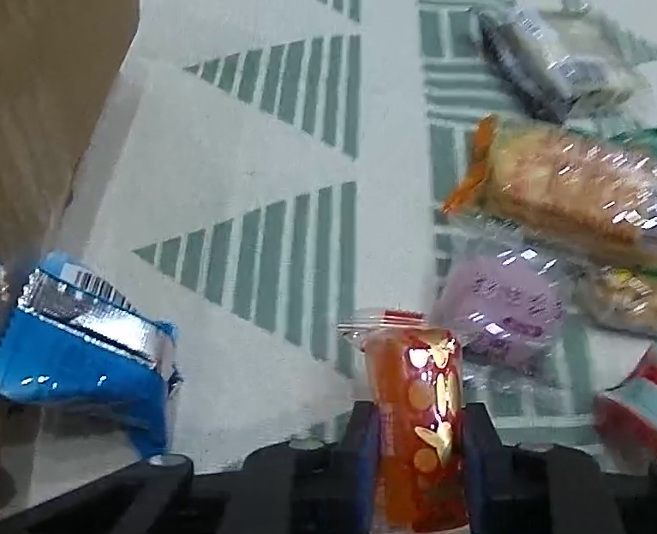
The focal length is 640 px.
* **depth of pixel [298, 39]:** 25.9 cm
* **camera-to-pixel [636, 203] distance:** 20.4 cm
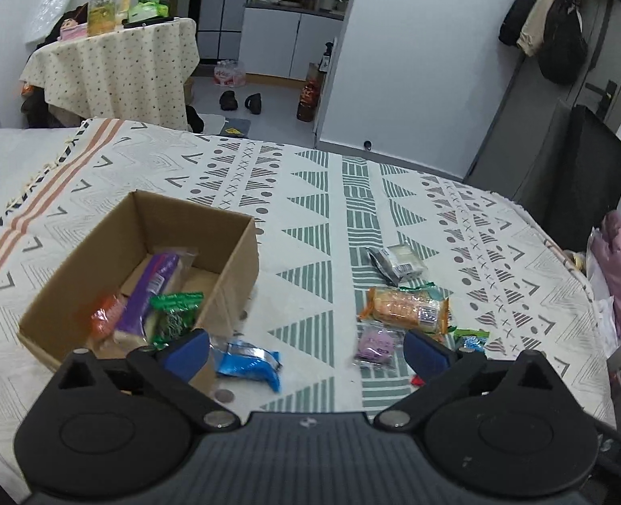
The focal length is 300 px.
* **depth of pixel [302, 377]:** 28.0 cm
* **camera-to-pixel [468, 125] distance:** 139.5 cm
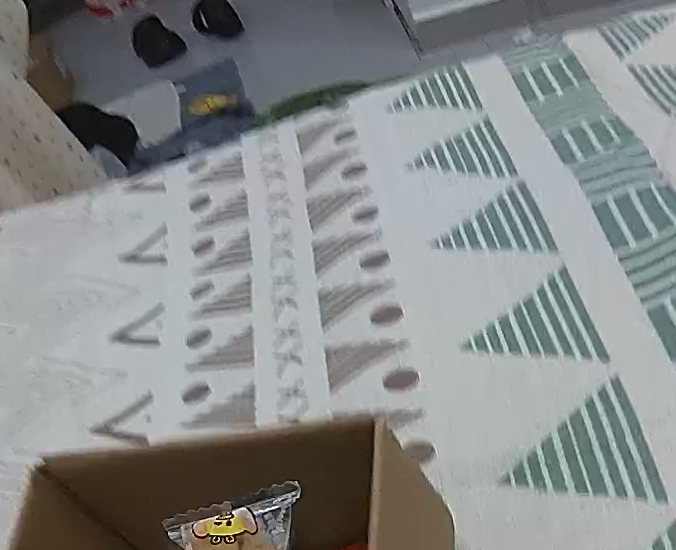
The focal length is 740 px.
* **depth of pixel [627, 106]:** 48.5 cm
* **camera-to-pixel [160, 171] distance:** 61.3 cm
